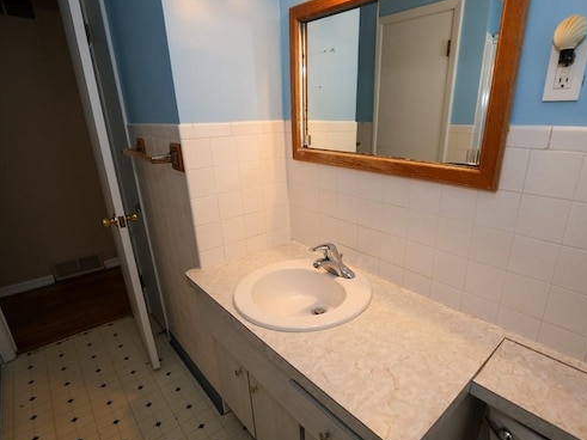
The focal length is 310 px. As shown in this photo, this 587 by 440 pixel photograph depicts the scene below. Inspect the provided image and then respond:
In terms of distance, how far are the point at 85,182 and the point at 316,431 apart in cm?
293

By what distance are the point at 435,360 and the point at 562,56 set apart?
2.43ft

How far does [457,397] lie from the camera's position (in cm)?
66

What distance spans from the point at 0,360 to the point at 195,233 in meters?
1.70

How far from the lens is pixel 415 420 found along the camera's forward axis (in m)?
0.61

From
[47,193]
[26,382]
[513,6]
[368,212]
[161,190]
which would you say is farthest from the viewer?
[47,193]

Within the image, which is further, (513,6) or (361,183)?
(361,183)

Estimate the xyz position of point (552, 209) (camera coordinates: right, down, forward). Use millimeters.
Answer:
(618, -24, 685)

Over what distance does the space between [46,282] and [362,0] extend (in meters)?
3.26

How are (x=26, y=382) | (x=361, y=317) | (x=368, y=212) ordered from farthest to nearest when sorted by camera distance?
(x=26, y=382) > (x=368, y=212) > (x=361, y=317)

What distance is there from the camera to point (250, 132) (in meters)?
1.30

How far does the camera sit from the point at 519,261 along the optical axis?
766 millimetres

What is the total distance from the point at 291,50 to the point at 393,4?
43cm

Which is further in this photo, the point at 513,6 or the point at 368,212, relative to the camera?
the point at 368,212

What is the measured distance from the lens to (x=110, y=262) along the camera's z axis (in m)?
3.17

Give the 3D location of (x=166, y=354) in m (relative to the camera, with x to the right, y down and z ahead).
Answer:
(-0.77, 0.83, 1.98)

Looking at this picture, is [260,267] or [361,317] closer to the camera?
[361,317]

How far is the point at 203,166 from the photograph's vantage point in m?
1.23

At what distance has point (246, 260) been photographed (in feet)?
4.57

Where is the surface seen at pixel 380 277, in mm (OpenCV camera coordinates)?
(337, 221, 1149)

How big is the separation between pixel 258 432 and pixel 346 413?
2.30 ft

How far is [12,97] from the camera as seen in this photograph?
8.33 ft

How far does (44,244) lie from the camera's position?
286cm
